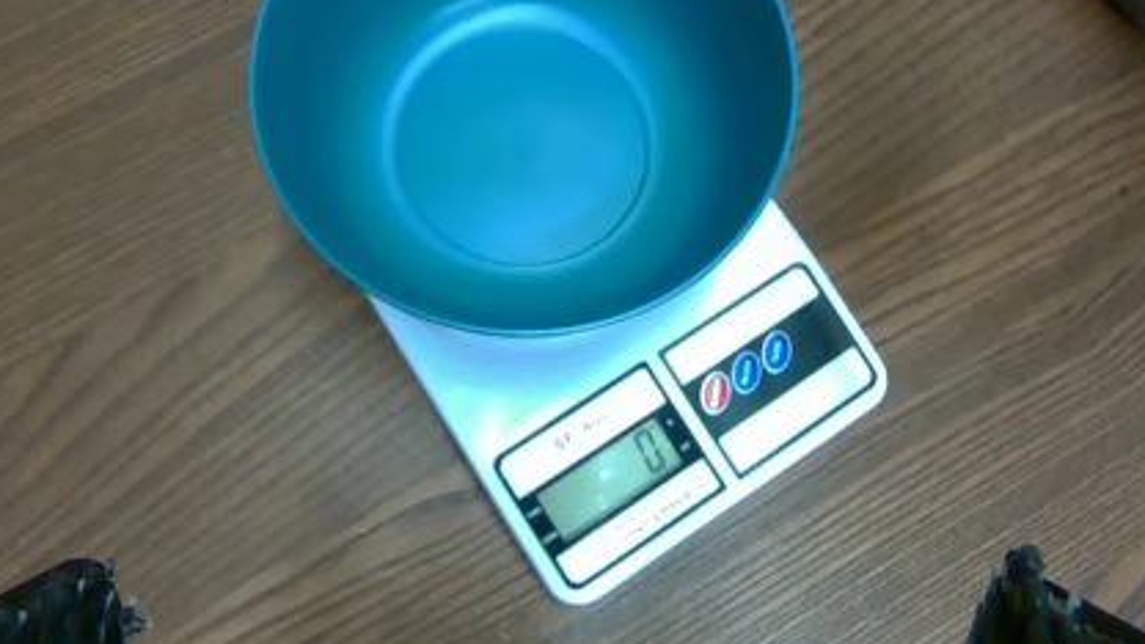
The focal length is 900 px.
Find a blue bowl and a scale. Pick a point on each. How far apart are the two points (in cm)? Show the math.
Blue bowl: pixel (524, 50), depth ≈ 34.3 cm
Scale: pixel (628, 422), depth ≈ 32.9 cm
Offset in the image plane ≈ 14.6 cm
Depth offset = 34.3 − 32.9 = 1.4 cm
Distance = √(offset in the image plane² + depth offset²) = √(14.6² + 1.4²) = 14.7 cm
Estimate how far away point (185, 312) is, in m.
0.352
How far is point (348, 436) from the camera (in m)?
0.343
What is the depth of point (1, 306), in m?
0.349
